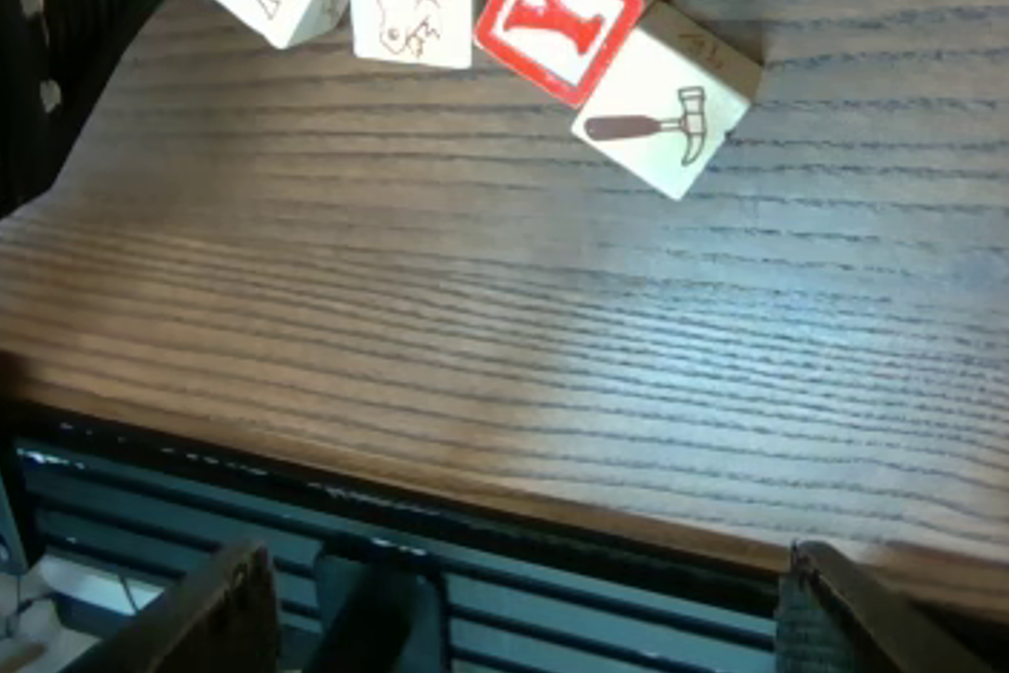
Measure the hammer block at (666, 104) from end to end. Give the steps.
Actual size ≈ 3.7 cm
Edges: (624, 168), (713, 34)
Size in the image = sqrt((713 - 624)^2 + (168 - 34)^2) = 161 px
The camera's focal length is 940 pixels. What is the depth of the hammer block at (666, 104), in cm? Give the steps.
Distance from the camera = focal length * actual size / size in the image = 940 * 3.7 / 161 = 21.6 cm
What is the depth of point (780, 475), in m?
0.27
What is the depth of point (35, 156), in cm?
18.1
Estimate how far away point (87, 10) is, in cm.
19.7
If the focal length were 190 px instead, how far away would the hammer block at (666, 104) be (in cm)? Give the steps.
Distance from the camera = focal length * actual size / size in the image = 190 * 3.7 / 161 = 4.4 cm
